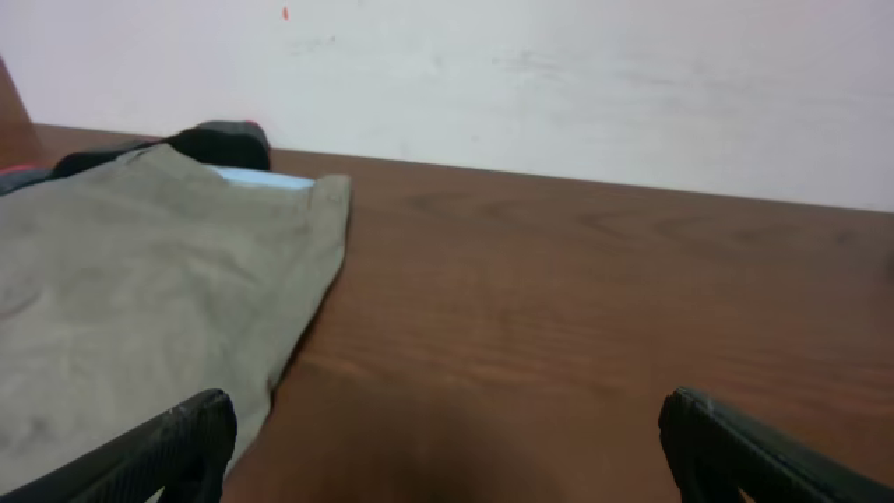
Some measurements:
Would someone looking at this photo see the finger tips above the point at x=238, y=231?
No.
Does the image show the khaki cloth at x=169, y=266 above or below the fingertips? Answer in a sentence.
The khaki cloth at x=169, y=266 appears above the fingertips in the image.
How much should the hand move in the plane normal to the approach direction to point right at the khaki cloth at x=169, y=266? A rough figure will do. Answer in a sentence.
The in-plane displacement from the gripper axis to the khaki cloth at x=169, y=266 amounts to 21cm to the left and 8cm down.
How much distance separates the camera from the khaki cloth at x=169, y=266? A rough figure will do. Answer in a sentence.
The khaki cloth at x=169, y=266 lies at roughly 33cm from the camera.
